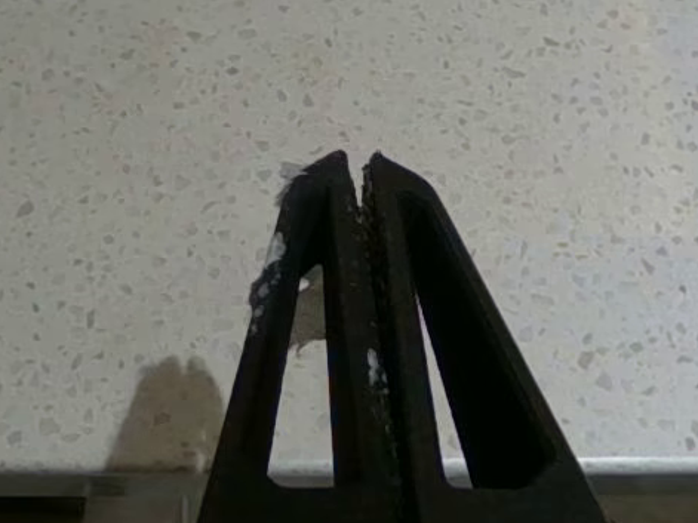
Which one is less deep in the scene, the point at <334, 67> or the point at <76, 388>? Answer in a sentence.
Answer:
In the comparison between the point at <334, 67> and the point at <76, 388>, the closer to the camera is the point at <76, 388>.
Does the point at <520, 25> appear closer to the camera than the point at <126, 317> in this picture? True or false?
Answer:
false
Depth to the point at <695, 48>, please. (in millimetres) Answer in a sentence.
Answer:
The photo places the point at <695, 48> at a depth of 317 millimetres.
